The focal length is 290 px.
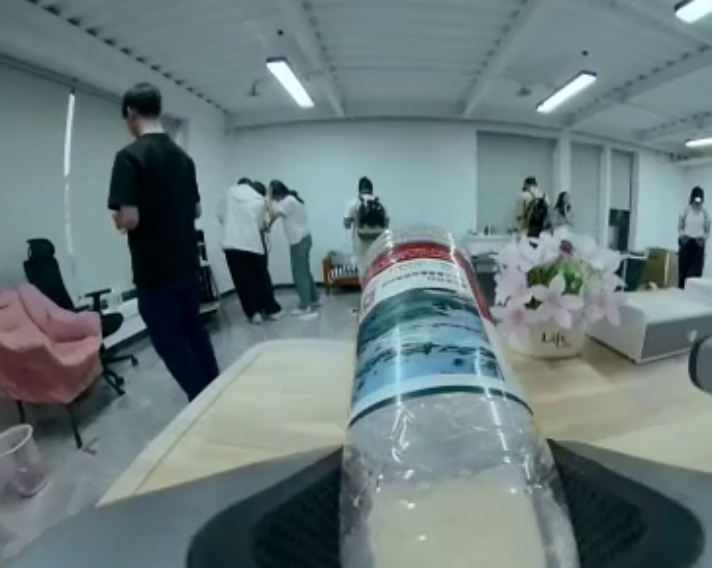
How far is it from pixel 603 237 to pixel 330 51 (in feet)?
16.96

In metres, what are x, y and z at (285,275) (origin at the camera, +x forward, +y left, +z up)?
(4.806, 1.108, 0.141)

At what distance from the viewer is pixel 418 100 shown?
4037 mm

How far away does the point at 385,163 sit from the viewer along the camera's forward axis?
441.2 cm

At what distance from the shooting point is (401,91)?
3776mm

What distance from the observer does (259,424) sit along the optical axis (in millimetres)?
322

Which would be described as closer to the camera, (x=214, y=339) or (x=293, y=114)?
(x=214, y=339)

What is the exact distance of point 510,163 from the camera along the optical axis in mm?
4223

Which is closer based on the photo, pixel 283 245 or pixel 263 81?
pixel 263 81

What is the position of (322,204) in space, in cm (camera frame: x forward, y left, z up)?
(460.2, 52.9, 120.5)

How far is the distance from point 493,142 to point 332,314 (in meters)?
3.70

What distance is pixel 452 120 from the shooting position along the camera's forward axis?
4.19m

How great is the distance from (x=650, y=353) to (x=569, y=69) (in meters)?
3.92

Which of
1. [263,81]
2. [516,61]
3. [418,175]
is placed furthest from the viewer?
[418,175]

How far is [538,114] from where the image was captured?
3.81m

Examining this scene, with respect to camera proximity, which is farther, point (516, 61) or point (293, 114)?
point (293, 114)

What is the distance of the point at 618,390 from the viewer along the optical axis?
0.26 m

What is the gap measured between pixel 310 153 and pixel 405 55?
2101 millimetres

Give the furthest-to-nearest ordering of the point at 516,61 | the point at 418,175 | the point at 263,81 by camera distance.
the point at 418,175, the point at 263,81, the point at 516,61

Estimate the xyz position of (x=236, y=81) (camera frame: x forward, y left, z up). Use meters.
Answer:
(3.454, 1.630, 2.515)

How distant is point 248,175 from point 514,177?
13.980 ft

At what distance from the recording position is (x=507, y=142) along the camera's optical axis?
13.739 ft

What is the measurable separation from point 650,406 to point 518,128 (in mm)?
5215
